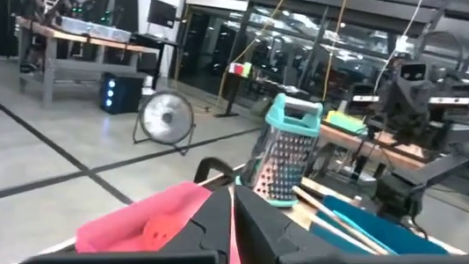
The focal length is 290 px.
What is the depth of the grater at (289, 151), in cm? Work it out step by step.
Real size ≈ 12.4 cm
Edge pixels: (257, 141), (308, 158)
Size in pixels = sqrt((308 - 257)^2 + (158 - 141)^2) = 54 px
Depth = focal length * real size / size in pixels = 290 * 12.4 / 54 = 66.6 cm
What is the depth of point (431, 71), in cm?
50.0
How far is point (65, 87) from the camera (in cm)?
357.4
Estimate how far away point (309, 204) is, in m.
0.76
